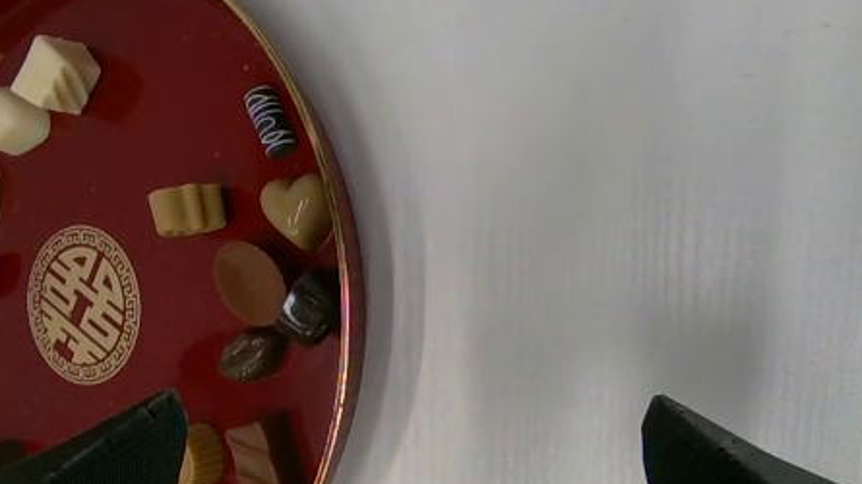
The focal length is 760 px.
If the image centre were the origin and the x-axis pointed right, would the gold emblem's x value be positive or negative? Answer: negative
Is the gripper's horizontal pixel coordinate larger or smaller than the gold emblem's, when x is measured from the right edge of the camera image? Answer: smaller
